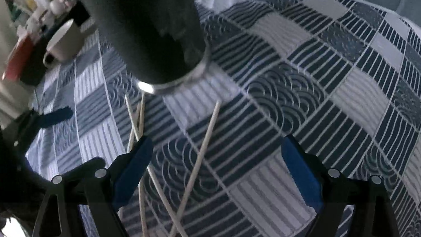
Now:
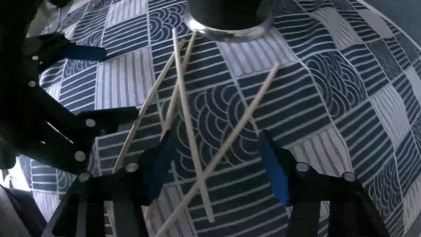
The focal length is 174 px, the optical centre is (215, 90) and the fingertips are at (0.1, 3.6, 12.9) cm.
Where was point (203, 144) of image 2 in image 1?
[171, 191]
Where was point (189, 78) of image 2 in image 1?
[147, 139]
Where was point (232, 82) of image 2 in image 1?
[182, 133]
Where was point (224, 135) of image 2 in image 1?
[185, 181]
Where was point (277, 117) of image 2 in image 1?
[229, 152]
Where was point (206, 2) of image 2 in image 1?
[140, 68]
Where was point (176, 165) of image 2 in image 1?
[156, 212]
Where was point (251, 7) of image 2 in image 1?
[177, 59]
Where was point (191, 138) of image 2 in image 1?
[159, 189]
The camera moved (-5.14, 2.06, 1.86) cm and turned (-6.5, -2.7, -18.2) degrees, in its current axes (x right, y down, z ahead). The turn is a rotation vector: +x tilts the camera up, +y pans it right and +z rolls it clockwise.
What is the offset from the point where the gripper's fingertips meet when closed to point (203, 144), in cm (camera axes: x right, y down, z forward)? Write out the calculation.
In image 1: (171, 191)
Lens distortion: too large to triangulate
Depth by eye ≈ 13.6 cm
Right of the camera ≈ -0.9 cm
Down from the camera ≈ 4.4 cm
From the fingertips = (right, down, depth) − fingertips = (-0.9, 4.4, 13.6) − (0.1, 3.6, 12.9) = (-1.0, 0.8, 0.7) cm
Between the fingers? yes
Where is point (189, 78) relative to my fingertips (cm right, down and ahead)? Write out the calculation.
In image 1: (147, 139)
Lens distortion: too large to triangulate
Depth by eye ≈ 16.6 cm
Right of the camera = (x − centre x) × depth ÷ focal length = (189 − 215) × 16.6 ÷ 174 = -2.5 cm
Down from the camera = (y − centre y) × depth ÷ focal length = (78 − 90) × 16.6 ÷ 174 = -1.1 cm
From the fingertips = (right, down, depth) − fingertips = (-2.5, -1.1, 16.6) − (0.1, 3.6, 12.9) = (-2.6, -4.7, 3.7) cm
Between the fingers? no
